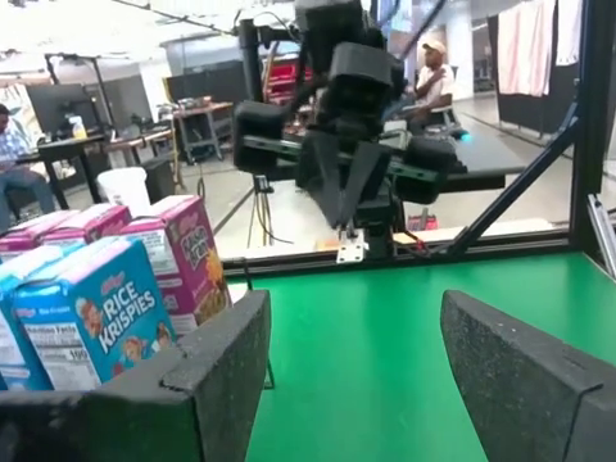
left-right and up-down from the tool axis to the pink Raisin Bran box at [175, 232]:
left: 13 cm, down: 6 cm
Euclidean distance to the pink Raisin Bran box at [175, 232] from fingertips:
25 cm
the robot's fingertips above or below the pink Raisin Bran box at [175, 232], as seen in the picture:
below
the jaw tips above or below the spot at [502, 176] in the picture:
below
